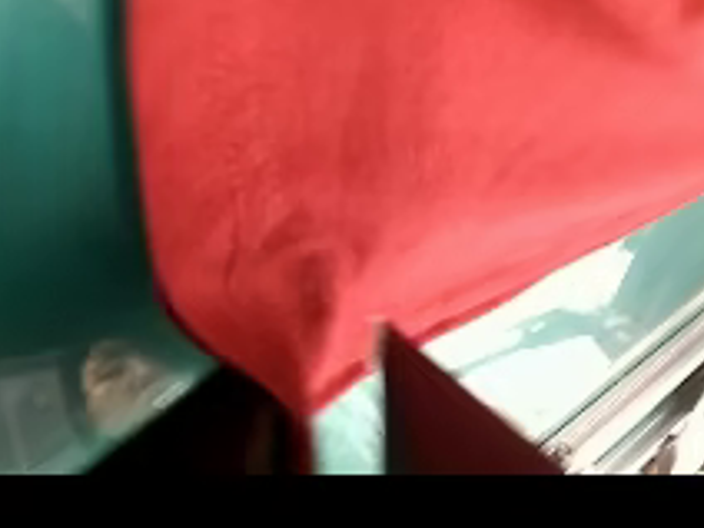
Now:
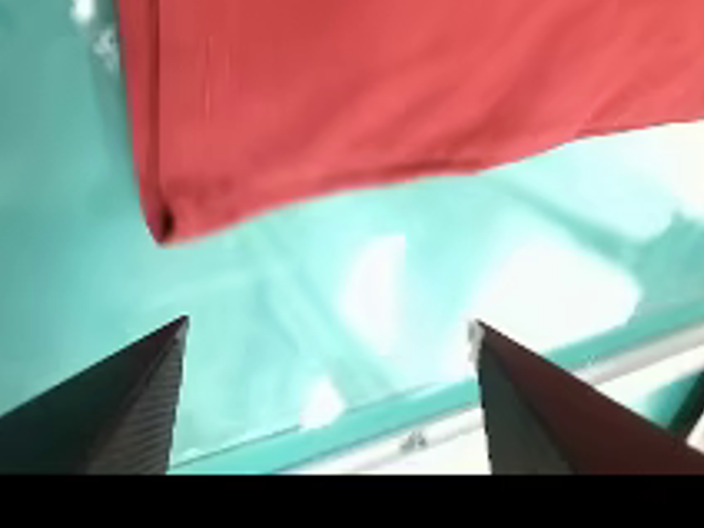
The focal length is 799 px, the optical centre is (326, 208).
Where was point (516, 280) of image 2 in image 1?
[591, 364]
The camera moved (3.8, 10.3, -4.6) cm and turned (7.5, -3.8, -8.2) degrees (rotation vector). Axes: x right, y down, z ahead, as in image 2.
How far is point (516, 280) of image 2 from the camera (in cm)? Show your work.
Match in image 1: (591, 364)
Lens distortion: small
Without the rotation = (591, 364) rotated by (-7.5, 3.8, 8.2) degrees = (628, 524)
Disparity in y = 524 - 280 = 244 px
Pixels from centre = 524 - 208 = 316 px
Depth = (focal length * move down - pixels from centre * move ahead) / disparity = (799 * 10.3 - 316 * (-4.6)) / 244 = (8229.7 - (-1453.6)) / 244 = 9683.3 / 244 = 39.7 cm
